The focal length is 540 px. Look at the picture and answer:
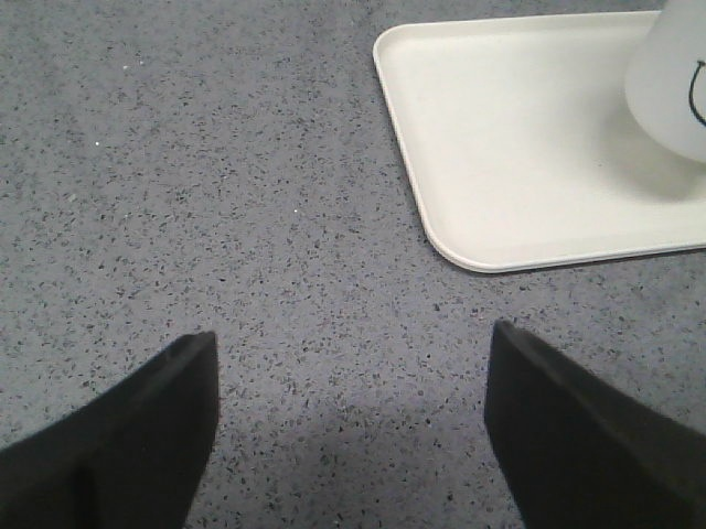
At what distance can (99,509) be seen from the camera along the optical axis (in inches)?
2.78

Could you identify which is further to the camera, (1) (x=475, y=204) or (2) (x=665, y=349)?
(1) (x=475, y=204)

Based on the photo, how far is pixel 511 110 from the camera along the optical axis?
1.240 ft

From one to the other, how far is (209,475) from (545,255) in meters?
0.210

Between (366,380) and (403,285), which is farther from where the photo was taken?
(403,285)

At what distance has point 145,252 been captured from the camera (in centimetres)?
29.7

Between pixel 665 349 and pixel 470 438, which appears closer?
pixel 470 438

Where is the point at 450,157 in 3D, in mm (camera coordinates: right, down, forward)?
(62, -54, 350)

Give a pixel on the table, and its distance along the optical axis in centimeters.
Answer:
(200, 198), 32.0 centimeters

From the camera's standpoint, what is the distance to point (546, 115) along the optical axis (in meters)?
0.377

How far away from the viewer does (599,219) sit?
32.7 centimetres

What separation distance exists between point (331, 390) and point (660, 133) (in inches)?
8.45

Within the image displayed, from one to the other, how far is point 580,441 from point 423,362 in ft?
0.630

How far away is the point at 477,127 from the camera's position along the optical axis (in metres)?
0.367

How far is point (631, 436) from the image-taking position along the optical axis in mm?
72

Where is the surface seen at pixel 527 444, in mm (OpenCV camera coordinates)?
(31, 37, 97)

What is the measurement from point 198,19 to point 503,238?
0.288 m

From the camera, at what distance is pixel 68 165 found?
1.078 feet
